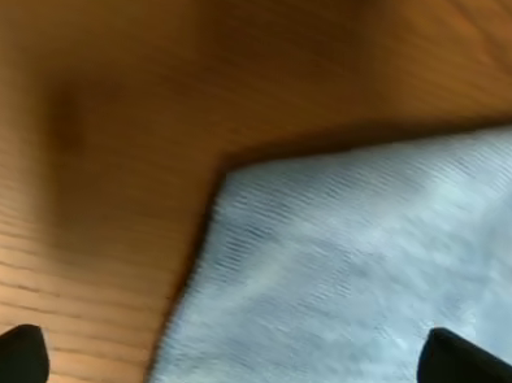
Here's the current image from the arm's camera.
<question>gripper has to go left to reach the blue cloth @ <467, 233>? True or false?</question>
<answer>false</answer>
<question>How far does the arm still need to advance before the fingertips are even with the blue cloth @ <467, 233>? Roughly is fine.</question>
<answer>11 cm</answer>
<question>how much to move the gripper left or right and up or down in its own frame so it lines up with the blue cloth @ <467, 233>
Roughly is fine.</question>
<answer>12 cm right and 3 cm down</answer>
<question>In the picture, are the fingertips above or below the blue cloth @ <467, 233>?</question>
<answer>below</answer>
